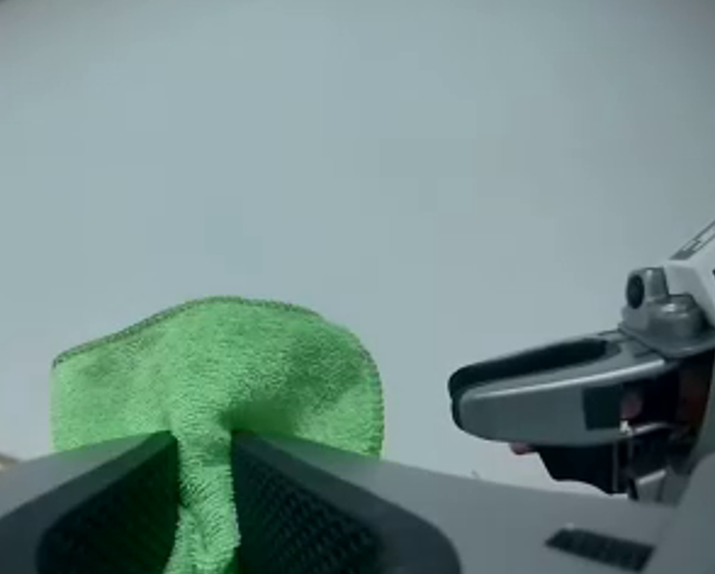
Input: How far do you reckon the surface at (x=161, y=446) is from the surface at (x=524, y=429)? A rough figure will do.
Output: 15 cm
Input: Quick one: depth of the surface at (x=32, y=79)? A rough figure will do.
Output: 78 cm
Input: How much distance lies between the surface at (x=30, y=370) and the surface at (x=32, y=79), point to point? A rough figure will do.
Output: 100 cm
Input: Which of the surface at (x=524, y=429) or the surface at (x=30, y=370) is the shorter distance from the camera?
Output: The surface at (x=524, y=429)
